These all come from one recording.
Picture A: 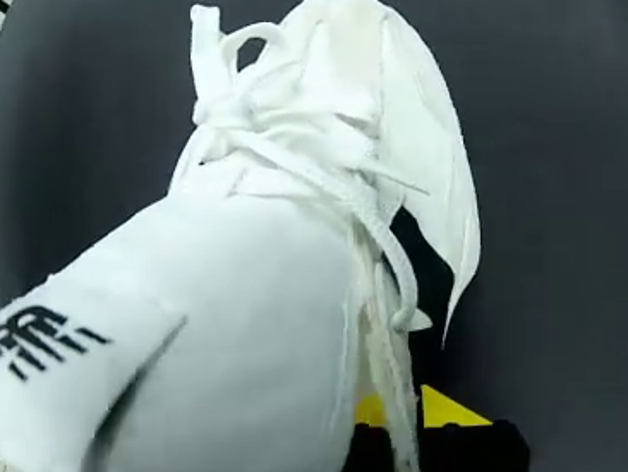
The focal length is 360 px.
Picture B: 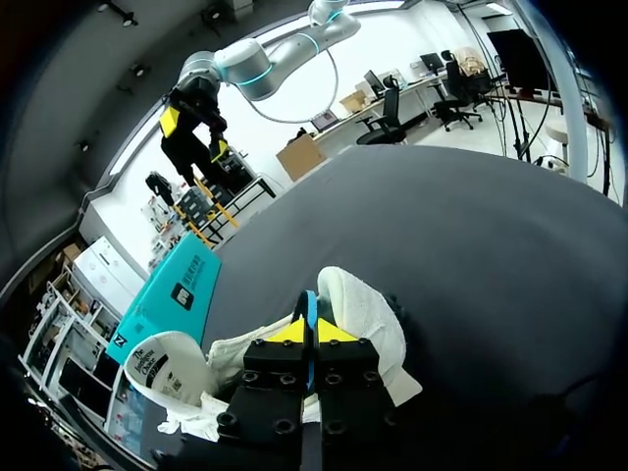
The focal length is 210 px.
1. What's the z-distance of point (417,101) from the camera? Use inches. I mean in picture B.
Roughly 114.6 inches from the viewpoint.
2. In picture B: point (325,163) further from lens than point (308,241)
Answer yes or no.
yes
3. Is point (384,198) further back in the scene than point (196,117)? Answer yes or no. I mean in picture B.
yes
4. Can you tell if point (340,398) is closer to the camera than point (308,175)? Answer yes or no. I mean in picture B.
yes
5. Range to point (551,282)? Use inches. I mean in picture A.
That's 6.5 inches.
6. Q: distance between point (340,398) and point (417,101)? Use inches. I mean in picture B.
About 173.7 inches, straight-line.
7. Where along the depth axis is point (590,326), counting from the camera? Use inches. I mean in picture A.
It's 6.2 inches away.
